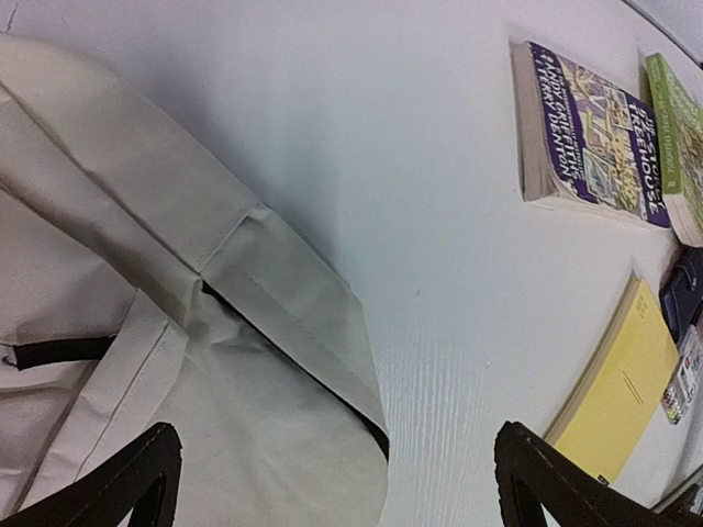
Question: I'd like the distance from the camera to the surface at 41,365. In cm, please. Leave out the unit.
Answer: 12.5

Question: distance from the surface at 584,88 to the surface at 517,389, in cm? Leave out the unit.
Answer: 25.2

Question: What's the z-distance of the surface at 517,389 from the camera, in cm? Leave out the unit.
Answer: 24.9

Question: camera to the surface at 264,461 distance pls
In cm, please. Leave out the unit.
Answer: 17.3

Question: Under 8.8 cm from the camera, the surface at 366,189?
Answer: nope

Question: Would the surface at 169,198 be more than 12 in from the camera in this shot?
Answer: nope

